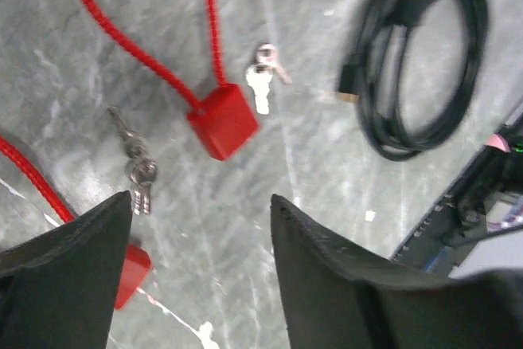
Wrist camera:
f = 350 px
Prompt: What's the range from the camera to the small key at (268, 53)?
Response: 21.3 centimetres, roughly.

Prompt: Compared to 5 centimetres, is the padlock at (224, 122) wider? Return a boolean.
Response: false

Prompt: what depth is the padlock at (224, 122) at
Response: Estimated at 18.9 centimetres.

